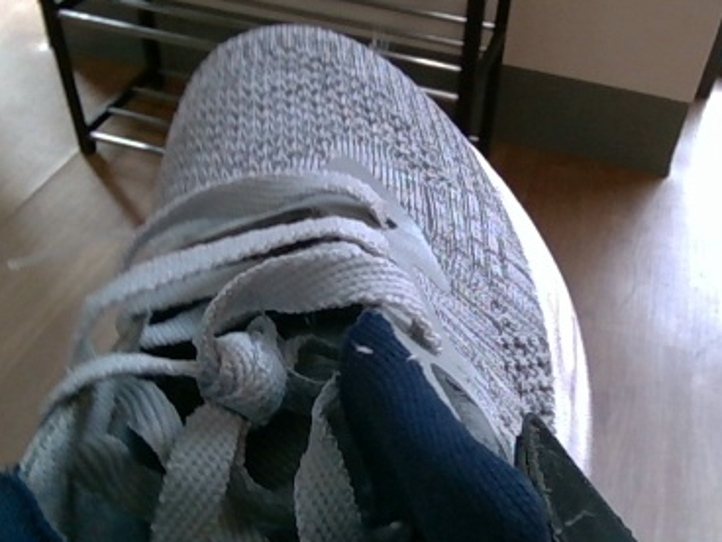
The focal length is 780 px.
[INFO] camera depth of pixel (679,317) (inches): 33.8
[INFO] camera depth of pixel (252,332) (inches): 4.2
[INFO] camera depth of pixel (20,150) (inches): 42.4
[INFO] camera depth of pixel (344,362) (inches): 3.3
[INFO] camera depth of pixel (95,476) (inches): 4.0
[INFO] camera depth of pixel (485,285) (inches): 5.8
